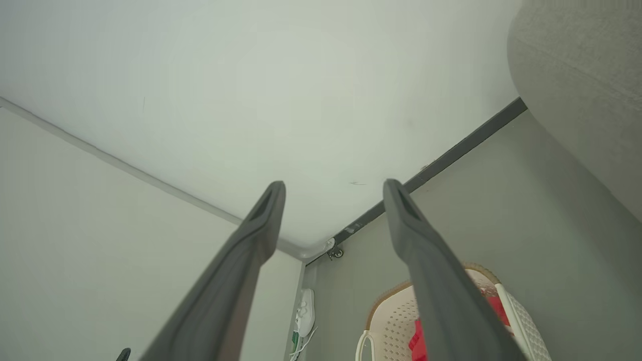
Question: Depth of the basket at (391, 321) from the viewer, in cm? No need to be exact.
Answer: 54 cm.

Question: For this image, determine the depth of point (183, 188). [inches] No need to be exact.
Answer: 37 in.

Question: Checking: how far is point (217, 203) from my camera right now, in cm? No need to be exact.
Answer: 98 cm.

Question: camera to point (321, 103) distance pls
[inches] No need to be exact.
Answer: 26 in.

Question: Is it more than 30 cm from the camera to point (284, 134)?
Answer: Yes.

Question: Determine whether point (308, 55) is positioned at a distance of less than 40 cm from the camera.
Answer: No.

